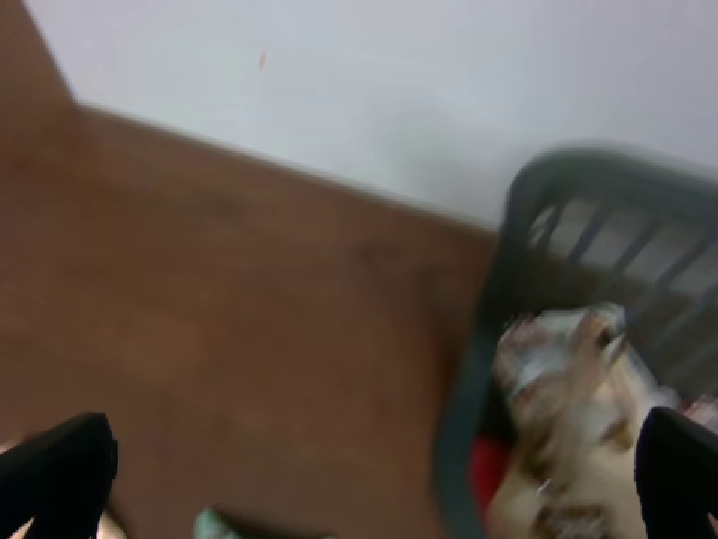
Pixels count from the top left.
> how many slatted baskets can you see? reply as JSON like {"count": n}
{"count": 1}
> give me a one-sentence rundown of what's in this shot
A blurry view of a brown wooden surface against a white wall, with a dark grey slatted basket of crinkled packaging on the right and two black gripper tips at the lower edges.
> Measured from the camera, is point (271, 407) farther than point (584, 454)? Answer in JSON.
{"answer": true}
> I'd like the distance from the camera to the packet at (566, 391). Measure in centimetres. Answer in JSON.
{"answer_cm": 39.4}
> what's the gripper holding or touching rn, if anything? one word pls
Nothing
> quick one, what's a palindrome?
It's a word or phrase that reads the same forwards and backwards, like "level".
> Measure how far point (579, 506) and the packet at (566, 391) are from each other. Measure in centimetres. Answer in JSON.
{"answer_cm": 9.1}
